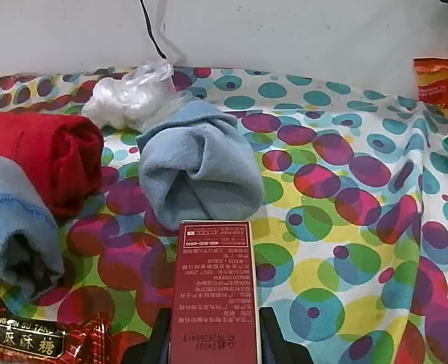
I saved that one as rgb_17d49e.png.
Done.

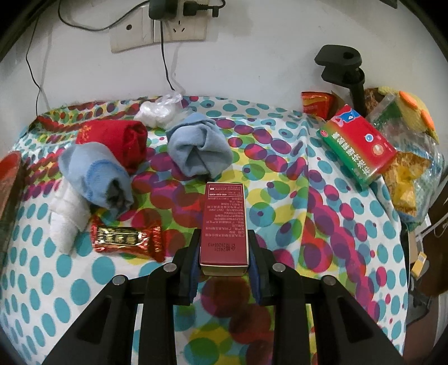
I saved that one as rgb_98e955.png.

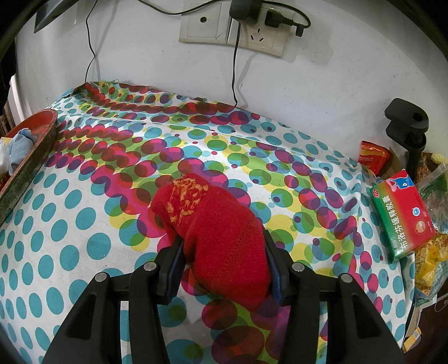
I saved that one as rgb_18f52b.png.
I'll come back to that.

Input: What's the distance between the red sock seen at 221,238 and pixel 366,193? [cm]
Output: 25 centimeters
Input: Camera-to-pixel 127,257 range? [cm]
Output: 11 centimeters
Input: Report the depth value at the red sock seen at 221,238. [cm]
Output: 9 centimeters
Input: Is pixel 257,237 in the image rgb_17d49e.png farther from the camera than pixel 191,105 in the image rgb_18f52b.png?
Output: no
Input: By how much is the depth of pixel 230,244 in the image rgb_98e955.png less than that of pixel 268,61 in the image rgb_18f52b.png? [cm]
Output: 10 centimeters
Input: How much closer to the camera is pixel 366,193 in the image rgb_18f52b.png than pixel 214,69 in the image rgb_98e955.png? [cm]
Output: 4 centimeters
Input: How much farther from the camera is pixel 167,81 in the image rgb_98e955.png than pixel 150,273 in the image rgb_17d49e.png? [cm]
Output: 11 centimeters
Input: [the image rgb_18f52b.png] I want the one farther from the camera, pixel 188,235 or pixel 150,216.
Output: pixel 150,216
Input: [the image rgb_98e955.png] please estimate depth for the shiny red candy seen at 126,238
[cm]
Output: 11 centimeters
